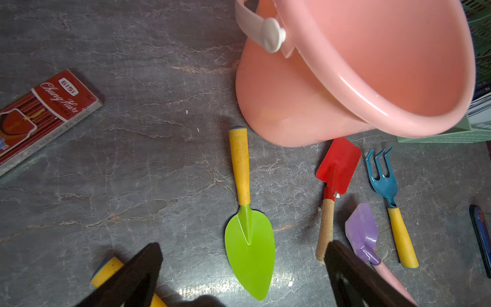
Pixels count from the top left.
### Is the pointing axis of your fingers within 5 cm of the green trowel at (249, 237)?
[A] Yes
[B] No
[B] No

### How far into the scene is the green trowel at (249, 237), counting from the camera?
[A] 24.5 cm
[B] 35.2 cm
[A] 24.5 cm

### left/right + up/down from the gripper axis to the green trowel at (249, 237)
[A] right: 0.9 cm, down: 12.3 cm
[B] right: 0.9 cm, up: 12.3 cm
[A] right: 0.9 cm, down: 12.3 cm

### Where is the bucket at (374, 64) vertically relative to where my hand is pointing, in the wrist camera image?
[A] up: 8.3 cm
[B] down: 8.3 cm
[A] up: 8.3 cm

